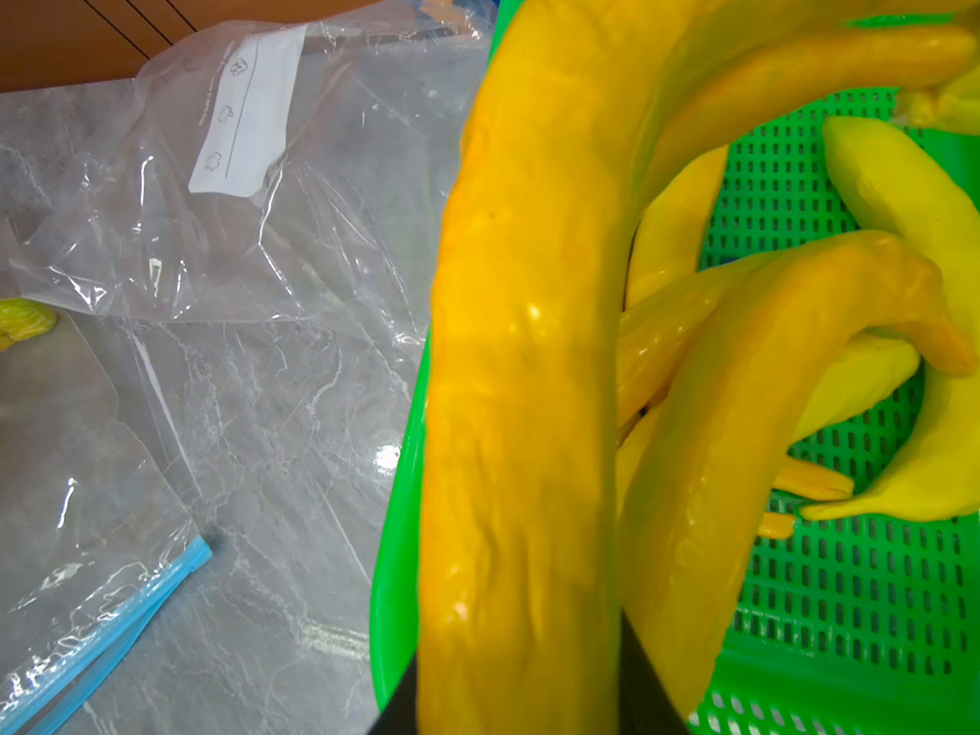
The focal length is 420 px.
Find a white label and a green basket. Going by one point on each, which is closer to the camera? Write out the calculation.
White label: at (246, 132), depth ~ 22.3 cm
Green basket: at (973, 623), depth ~ 17.4 cm
Comparison: 17.4 < 22.3
Closer to the camera: green basket
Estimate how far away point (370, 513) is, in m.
0.239
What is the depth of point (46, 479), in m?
0.288
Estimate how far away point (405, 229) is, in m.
0.286
